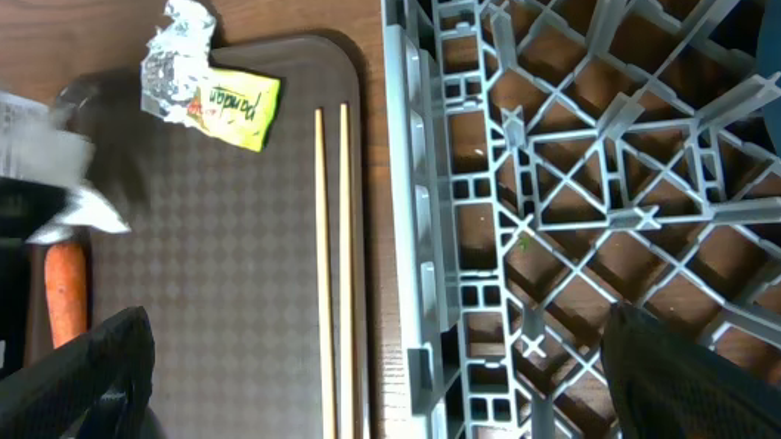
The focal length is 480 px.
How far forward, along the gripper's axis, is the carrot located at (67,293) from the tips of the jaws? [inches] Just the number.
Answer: 9.2
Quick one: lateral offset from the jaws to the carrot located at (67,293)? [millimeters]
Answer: left by 257
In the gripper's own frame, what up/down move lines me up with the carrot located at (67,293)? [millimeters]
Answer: down by 179
